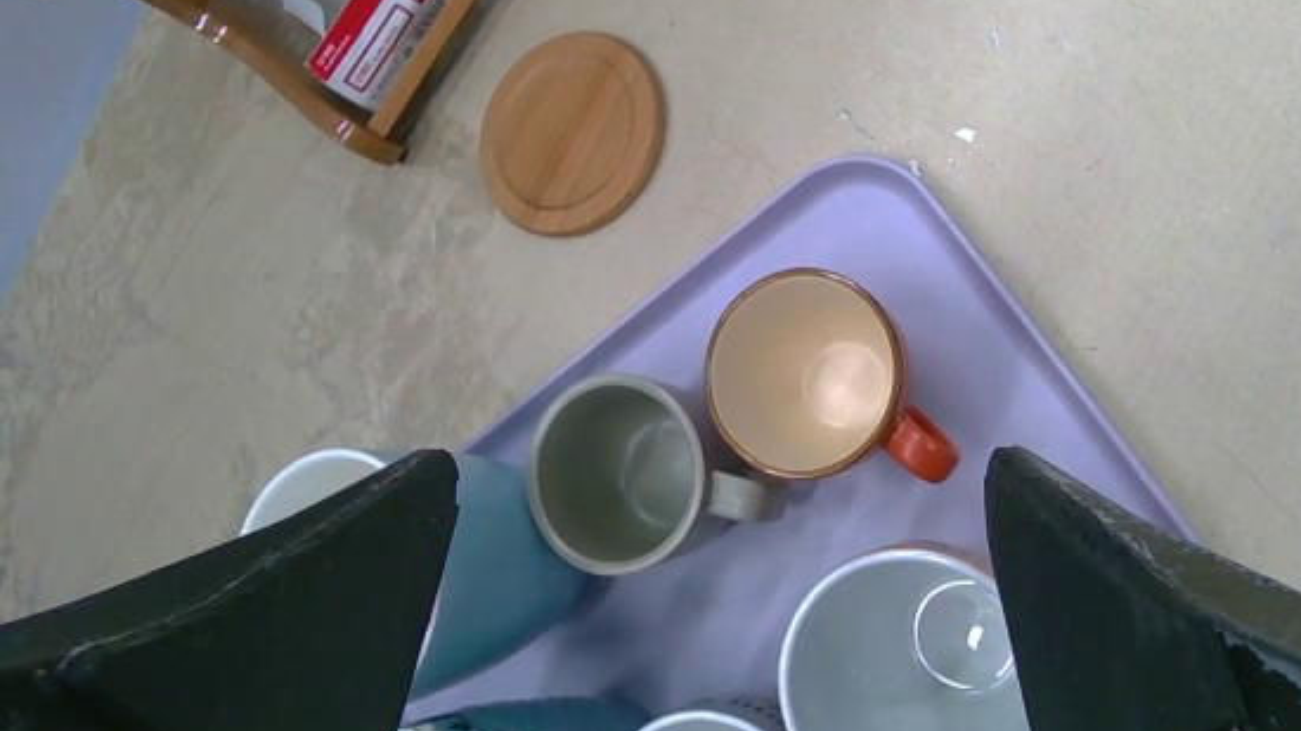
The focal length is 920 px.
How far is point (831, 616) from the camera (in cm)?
24.6
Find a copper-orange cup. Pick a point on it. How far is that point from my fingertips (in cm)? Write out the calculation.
Where the fingertips would meet: pixel (717, 473), depth: about 14.8 cm
Copper-orange cup: pixel (807, 367), depth: about 32.3 cm
Forward = object depth - fingertip depth = 32.3 - 14.8 = 17.5 cm
Right of the fingertips: about 2.2 cm
Down from the fingertips: about -0.7 cm
Total distance = sqrt(forward^2 + right^2 + down^2) = sqrt(17.5^2 + 2.2^2 + (-0.7)^2) = 17.7 cm
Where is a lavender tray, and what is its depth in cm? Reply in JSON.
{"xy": [675, 635], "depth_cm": 34.3}
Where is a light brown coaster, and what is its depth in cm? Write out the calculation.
Pixel: (571, 145)
Edge pixels: (572, 34), (572, 233)
Size in the image = 233 - 34 = 199 px
Actual size: about 8.9 cm
Distance = focal length * actual size / size in the image = 920 * 8.9 / 199 = 41.1 cm
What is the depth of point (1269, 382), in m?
0.287
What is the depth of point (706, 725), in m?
0.253
